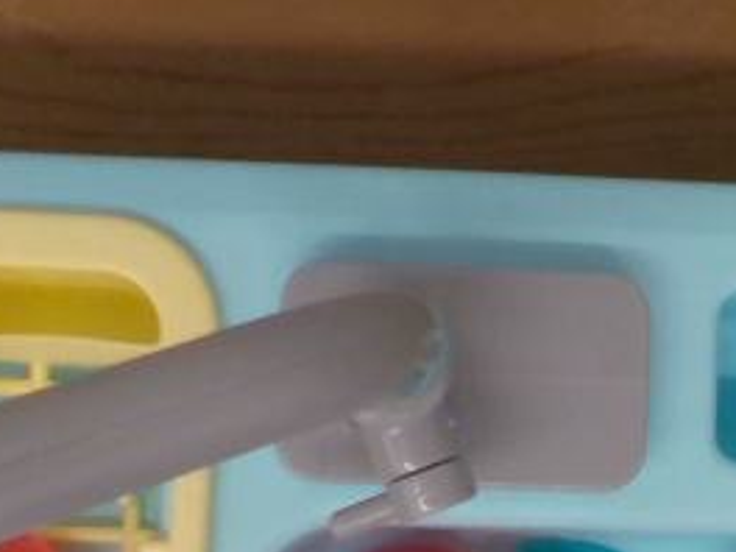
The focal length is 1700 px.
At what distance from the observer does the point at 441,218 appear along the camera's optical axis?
39.5 centimetres

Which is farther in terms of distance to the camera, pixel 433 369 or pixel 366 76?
pixel 366 76

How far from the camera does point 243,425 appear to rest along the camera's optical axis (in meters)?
0.232

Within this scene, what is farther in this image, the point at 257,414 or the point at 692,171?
the point at 692,171

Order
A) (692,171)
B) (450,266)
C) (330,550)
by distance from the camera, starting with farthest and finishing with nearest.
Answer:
(692,171)
(330,550)
(450,266)

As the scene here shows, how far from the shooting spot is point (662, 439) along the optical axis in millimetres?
389

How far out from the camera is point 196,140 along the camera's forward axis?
0.499m

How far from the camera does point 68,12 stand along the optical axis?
50.3 cm

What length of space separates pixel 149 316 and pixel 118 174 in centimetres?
3.4

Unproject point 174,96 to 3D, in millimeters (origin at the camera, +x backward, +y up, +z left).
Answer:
(-501, 52, 56)

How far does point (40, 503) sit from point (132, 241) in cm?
17.5

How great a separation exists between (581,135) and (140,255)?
0.537ft

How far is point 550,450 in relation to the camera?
0.374 m

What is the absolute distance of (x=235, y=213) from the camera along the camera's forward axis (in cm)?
39.5

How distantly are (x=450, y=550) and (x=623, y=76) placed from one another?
153 mm

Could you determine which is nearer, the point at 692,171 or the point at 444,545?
the point at 444,545

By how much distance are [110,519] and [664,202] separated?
6.42 inches

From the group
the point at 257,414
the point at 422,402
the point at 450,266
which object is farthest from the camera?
the point at 450,266

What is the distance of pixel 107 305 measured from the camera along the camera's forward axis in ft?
1.325

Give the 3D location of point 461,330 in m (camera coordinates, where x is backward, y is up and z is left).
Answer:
(-0.374, -0.012, -0.021)

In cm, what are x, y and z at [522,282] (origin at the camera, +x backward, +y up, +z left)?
(-37.7, -0.2, -3.4)

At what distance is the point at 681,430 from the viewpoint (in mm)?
390

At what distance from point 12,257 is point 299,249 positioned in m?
0.065
